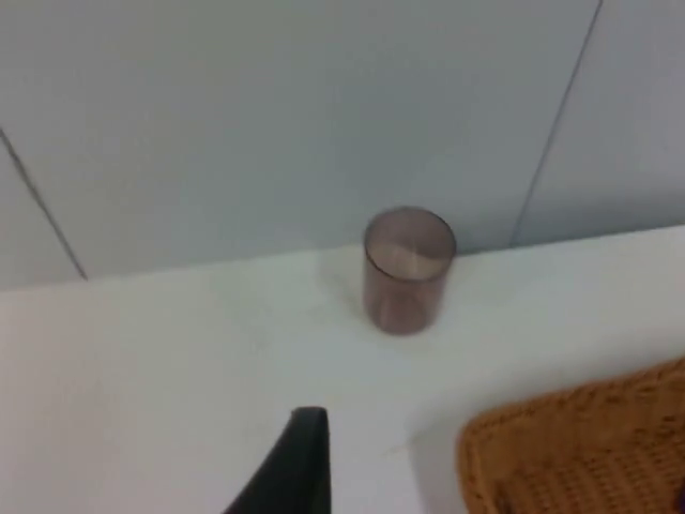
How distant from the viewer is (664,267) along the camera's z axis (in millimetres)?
597

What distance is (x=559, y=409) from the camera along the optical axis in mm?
455

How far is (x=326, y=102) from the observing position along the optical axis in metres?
0.476

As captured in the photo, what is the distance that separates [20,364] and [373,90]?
354 millimetres

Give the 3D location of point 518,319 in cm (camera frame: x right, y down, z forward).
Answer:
(14.7, 4.3, 56.3)

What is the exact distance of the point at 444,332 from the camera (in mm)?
555

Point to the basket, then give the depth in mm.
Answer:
[578,451], 490 mm

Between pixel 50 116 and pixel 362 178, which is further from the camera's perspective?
pixel 362 178

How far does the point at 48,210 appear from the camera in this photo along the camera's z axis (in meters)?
0.509

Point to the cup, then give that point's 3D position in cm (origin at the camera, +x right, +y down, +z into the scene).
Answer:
[407, 269], at (4.9, 0.0, 52.5)

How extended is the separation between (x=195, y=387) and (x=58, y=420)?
10.4cm

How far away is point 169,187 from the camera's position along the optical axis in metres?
0.516

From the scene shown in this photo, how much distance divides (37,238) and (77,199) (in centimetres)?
5.8

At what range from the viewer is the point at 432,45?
0.452 meters

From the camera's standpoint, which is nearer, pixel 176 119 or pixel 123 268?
pixel 176 119

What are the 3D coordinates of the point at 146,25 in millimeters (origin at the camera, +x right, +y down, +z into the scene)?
(-121, -147, 401)

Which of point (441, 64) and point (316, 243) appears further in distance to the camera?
point (316, 243)

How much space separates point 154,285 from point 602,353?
0.385 metres

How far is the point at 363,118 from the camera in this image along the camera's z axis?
49.5 cm
